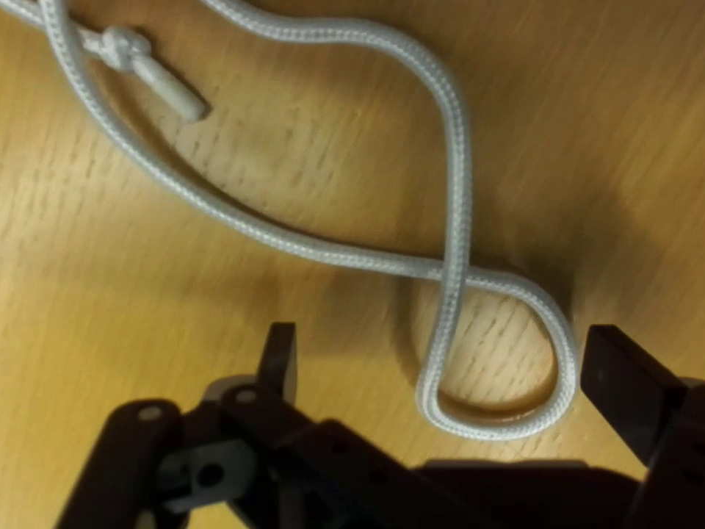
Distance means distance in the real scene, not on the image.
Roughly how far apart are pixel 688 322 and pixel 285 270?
5.02 inches

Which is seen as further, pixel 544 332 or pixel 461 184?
pixel 544 332

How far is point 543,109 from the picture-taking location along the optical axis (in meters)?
0.15

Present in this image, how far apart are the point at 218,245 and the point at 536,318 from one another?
0.10 metres

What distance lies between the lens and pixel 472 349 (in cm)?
17.5

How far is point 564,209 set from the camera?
16.1cm

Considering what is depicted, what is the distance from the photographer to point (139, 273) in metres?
0.17

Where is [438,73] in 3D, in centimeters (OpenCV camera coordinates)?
(2.2, -4.9, 13.9)

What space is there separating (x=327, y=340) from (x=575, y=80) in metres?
0.10

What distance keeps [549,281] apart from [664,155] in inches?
1.86

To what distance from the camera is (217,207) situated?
6.11 inches

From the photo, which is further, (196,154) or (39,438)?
(39,438)

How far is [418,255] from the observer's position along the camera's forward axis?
6.48 inches

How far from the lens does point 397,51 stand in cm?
14.1

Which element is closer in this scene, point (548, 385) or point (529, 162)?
point (529, 162)

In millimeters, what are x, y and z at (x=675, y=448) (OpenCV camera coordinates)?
(55, 31, 92)

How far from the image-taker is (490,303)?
170 millimetres

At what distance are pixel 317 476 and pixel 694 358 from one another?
0.478 ft

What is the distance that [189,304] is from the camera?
6.72 inches

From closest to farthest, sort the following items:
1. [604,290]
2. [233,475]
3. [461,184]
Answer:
[233,475]
[461,184]
[604,290]

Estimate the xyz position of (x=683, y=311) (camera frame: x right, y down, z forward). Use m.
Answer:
(0.103, 0.015, 0.171)

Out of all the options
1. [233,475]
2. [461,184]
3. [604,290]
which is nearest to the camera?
[233,475]

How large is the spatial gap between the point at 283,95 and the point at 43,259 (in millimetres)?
91
